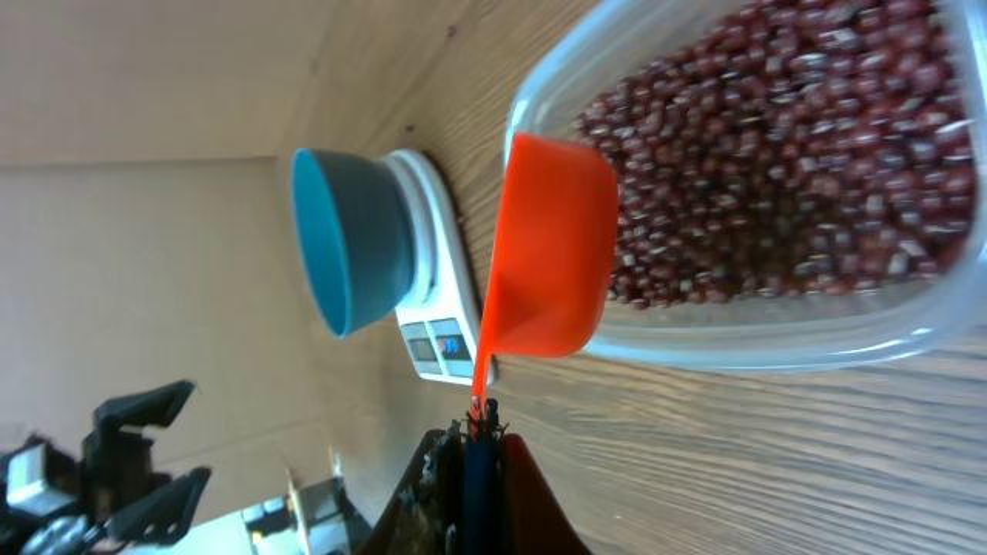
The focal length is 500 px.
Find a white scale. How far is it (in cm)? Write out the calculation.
Location: (437, 307)
Opposite edges: (413, 149), (446, 381)
Size in the image = sqrt((446 - 413)**2 + (381 - 149)**2) = 234 px
True size ~ 21.5 cm
Distance = focal length * true size / size in the image = 500 * 21.5 / 234 = 45.9 cm
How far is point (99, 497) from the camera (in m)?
0.437
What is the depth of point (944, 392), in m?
0.161
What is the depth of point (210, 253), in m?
1.056
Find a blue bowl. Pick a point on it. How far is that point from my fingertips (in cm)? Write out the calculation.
Where the fingertips would meet: at (488, 459), depth ~ 9.5 cm
Blue bowl: at (350, 213), depth ~ 37.0 cm
Forward = object depth - fingertip depth = 37.0 - 9.5 = 27.5 cm
Right of the fingertips ~ -10.2 cm
Down from the fingertips ~ -8.0 cm
Straight-line distance = sqrt(forward**2 + right**2 + down**2) = sqrt(27.5**2 + (-10.2)**2 + (-8.0)**2) = 30.4 cm
